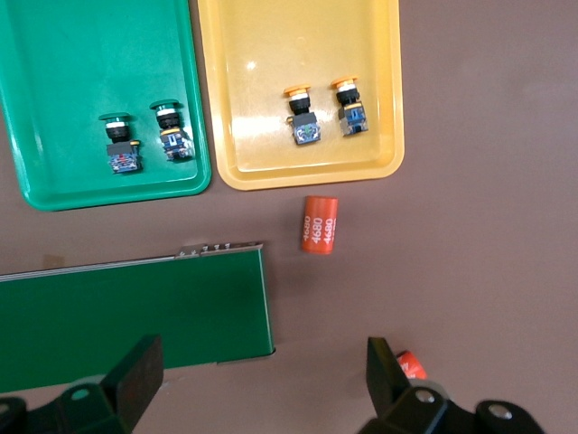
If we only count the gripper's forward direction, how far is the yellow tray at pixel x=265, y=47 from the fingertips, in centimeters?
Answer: 35.6 cm.
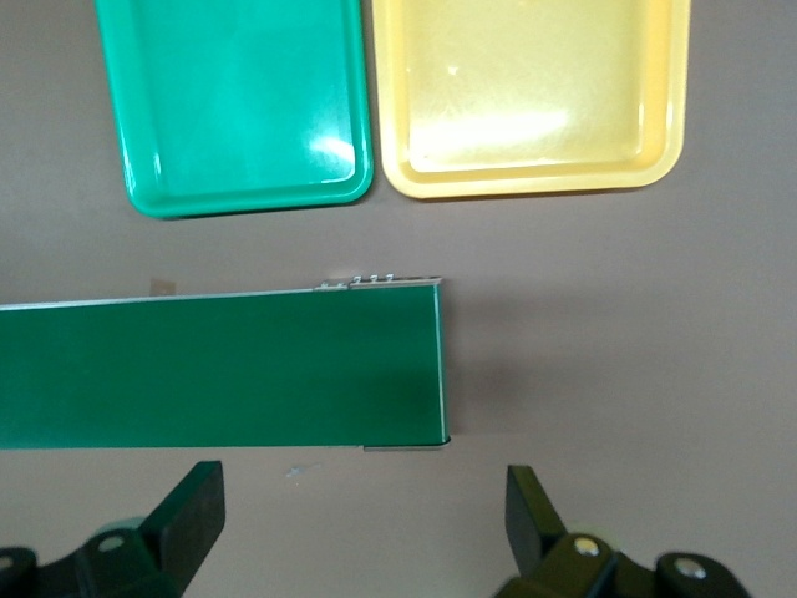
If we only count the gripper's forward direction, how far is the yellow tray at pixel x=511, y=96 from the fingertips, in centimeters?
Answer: 31.1 cm.
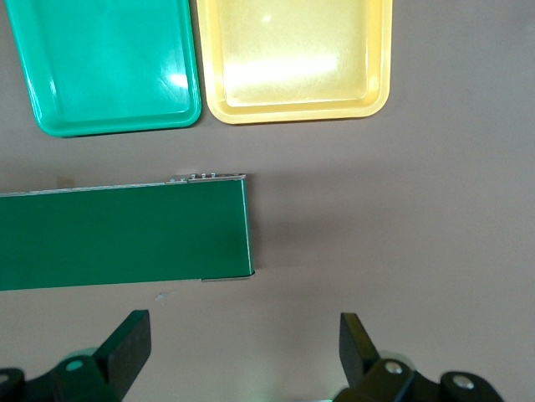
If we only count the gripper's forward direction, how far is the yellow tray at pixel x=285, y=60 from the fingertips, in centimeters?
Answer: 34.5 cm.
